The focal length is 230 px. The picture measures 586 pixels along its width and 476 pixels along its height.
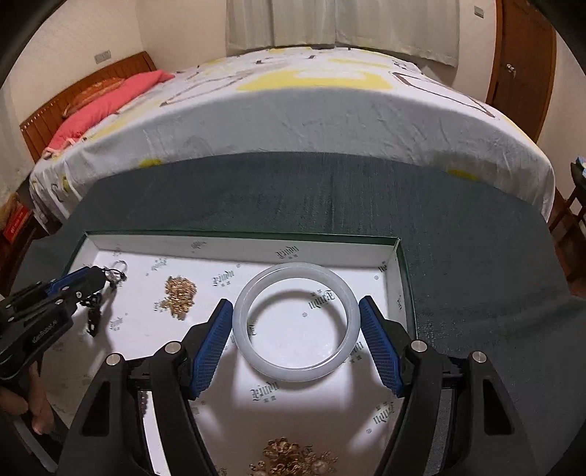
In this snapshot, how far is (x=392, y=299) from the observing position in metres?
0.138

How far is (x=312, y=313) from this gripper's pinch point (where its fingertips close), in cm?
2.1

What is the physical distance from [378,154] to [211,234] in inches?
9.88

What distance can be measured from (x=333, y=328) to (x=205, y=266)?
11.1 centimetres

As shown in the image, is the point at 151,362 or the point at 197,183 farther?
the point at 197,183

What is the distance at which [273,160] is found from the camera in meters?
0.290

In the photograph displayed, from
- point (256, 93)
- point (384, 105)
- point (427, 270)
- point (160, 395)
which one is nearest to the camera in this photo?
point (160, 395)

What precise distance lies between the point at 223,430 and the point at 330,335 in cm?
9.6

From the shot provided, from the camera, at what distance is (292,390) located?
0.116 m

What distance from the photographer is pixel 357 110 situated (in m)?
0.256

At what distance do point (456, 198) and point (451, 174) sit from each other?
0.061 m

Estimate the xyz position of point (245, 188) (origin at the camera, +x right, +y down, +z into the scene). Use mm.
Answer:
(-60, -68, 259)

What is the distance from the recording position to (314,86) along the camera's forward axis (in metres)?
0.255

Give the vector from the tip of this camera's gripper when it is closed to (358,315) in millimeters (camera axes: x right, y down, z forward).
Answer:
(32, 1, -18)

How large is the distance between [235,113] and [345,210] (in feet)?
0.751

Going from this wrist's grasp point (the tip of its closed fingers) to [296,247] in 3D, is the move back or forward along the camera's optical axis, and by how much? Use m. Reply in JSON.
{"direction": "forward", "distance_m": 0.024}

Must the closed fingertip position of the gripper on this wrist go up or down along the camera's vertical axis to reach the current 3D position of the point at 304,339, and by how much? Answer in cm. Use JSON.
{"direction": "down", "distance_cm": 2.4}

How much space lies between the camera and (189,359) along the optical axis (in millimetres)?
69

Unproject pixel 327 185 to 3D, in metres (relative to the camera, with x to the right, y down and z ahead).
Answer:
(0.036, -0.069, 0.250)

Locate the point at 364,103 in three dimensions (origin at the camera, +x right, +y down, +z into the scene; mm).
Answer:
(91, -190, 248)

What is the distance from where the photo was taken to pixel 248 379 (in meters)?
0.121

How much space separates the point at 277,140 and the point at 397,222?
0.207 m

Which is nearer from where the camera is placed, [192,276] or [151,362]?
[151,362]

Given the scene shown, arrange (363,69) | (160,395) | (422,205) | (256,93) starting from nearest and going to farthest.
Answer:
(160,395)
(422,205)
(256,93)
(363,69)

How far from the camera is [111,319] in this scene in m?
0.147

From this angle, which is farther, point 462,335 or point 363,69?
point 363,69

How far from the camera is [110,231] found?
17.5 cm
